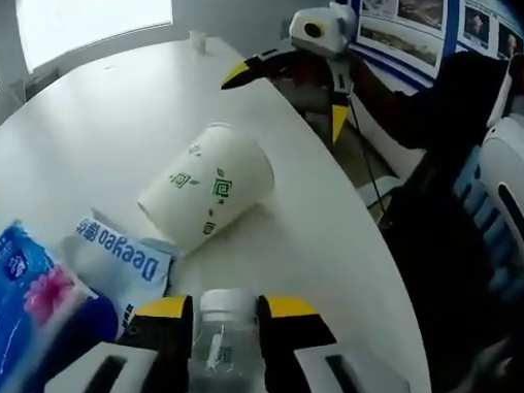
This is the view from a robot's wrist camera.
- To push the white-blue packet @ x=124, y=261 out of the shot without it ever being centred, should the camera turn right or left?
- Right.
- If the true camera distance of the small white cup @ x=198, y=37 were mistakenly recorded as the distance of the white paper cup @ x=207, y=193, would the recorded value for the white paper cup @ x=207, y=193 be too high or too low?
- Too high.
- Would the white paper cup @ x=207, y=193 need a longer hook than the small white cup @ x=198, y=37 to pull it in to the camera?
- No.
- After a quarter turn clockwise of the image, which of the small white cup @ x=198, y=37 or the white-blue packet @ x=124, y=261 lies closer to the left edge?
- The white-blue packet.
